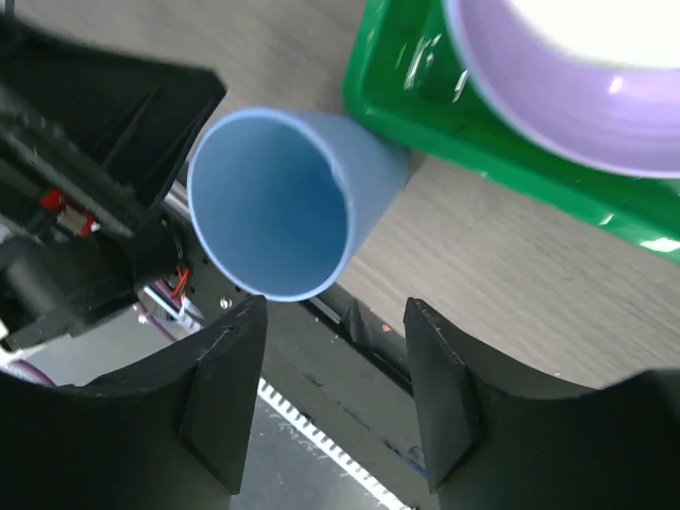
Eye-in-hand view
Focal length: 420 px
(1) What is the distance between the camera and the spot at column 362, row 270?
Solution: Close to 32 cm.
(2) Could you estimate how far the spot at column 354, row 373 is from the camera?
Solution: Close to 36 cm.
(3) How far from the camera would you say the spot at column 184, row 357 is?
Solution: Approximately 9 cm.
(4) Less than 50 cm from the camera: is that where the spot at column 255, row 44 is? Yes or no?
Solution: yes
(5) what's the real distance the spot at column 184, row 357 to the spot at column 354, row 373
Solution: Somewhere around 29 cm.
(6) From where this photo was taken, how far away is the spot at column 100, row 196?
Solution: Roughly 14 cm.
